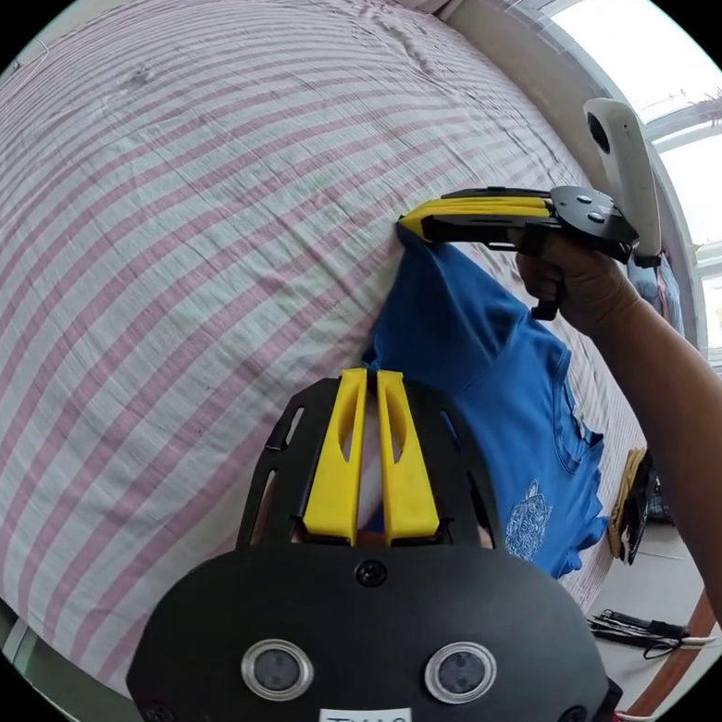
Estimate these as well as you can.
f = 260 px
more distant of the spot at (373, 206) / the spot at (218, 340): The spot at (373, 206).
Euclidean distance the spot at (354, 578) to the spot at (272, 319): 6.6 in.
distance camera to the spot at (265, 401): 6.7 in.
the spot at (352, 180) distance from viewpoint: 8.7 in.
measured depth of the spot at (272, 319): 7.0 in.
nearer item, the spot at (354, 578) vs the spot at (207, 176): The spot at (354, 578).
